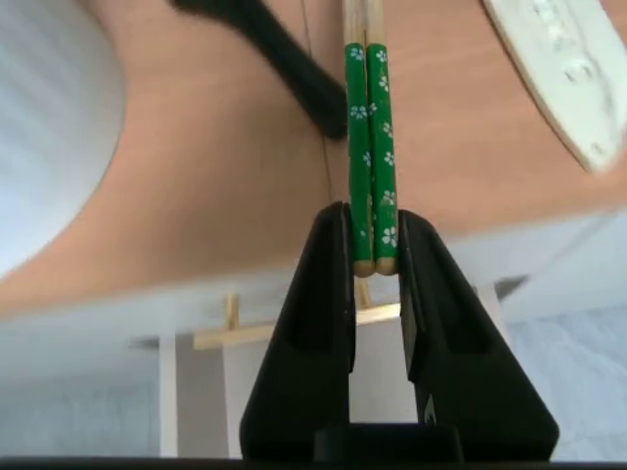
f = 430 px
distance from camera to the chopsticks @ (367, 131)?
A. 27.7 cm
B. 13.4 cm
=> B
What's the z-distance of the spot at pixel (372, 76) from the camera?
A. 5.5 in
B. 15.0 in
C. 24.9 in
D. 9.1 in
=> A
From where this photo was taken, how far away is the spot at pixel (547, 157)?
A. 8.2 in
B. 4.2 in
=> A
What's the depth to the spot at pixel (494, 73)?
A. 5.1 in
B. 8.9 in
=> B
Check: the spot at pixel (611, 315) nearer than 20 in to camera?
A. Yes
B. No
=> B
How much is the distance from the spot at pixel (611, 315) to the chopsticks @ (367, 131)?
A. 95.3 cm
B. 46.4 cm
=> A
